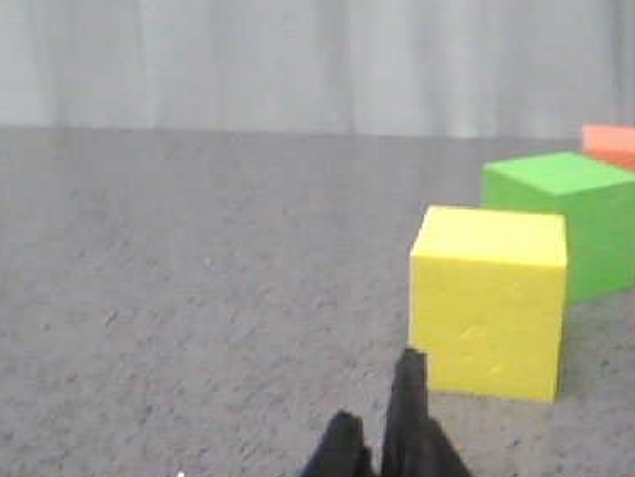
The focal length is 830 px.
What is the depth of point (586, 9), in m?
0.723
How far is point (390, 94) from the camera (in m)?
0.758
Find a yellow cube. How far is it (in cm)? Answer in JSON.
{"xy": [487, 268], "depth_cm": 31.7}
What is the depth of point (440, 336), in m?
0.334
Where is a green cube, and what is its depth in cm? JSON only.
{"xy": [598, 196], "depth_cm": 41.0}
